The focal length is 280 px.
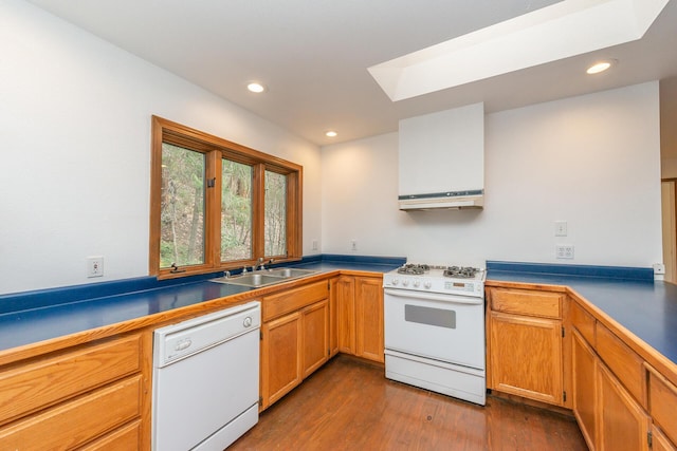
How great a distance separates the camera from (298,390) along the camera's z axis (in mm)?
2160

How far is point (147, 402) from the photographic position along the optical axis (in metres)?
1.22

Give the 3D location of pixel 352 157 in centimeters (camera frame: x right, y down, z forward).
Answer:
(17, -82, 333)

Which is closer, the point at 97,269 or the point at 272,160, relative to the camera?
the point at 97,269

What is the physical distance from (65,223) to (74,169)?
0.95 ft

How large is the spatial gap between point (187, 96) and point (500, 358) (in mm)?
2957

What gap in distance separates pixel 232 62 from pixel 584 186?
2.81m

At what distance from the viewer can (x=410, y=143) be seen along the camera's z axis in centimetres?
265

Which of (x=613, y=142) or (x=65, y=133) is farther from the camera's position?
(x=613, y=142)

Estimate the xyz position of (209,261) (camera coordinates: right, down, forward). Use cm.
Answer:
(-103, 29, 221)

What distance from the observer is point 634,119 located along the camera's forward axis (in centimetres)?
207

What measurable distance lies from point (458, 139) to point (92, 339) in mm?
2695

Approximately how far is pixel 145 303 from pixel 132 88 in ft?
4.30

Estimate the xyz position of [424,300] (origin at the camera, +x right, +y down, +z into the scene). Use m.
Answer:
(0.68, 0.59, 2.17)

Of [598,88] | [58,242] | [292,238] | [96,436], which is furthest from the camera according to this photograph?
[292,238]

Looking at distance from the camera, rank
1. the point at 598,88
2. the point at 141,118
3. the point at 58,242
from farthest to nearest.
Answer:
the point at 598,88 > the point at 141,118 > the point at 58,242

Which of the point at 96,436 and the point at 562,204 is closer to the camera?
the point at 96,436

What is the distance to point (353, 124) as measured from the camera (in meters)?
2.83

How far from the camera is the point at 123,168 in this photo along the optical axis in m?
1.65

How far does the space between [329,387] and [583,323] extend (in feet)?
5.76

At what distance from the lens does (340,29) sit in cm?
152

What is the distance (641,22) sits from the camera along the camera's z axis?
150 cm

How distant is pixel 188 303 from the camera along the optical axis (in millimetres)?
1423
